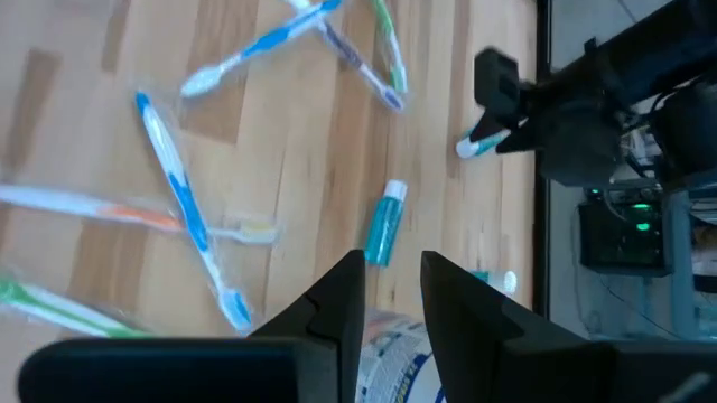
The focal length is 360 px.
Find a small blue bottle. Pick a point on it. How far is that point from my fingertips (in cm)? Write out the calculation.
Where the fingertips would meet: at (393, 265), depth ≈ 10.9 cm
Small blue bottle: at (389, 208), depth ≈ 37.4 cm
Ahead = object depth - fingertip depth = 37.4 - 10.9 = 26.5 cm
Right of the fingertips ≈ 2.1 cm
Down from the fingertips ≈ -1.3 cm
Total distance = √(ahead² + right² + down²) = √(26.5² + 2.1² + (-1.3)²) = 26.6 cm
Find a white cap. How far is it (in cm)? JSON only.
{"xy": [397, 188], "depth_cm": 38.1}
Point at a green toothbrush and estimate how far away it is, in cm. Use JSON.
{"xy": [48, 307], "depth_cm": 21.8}
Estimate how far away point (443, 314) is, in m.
0.084
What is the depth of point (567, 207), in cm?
273.6
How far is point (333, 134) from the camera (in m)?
0.359
